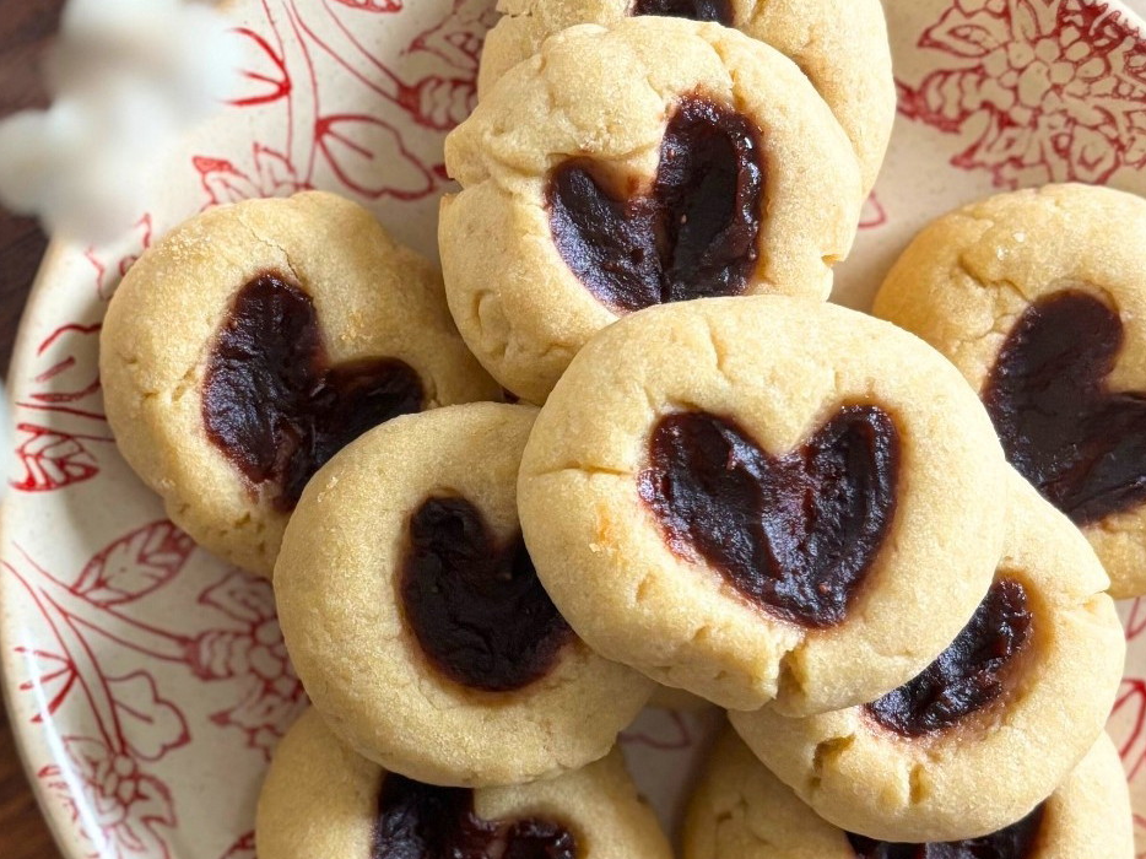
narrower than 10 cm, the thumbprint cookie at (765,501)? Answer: yep
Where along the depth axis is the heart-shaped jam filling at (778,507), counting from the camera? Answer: From the viewpoint of this photo, the heart-shaped jam filling at (778,507) is 19.9 cm away.
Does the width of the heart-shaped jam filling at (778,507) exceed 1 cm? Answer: yep
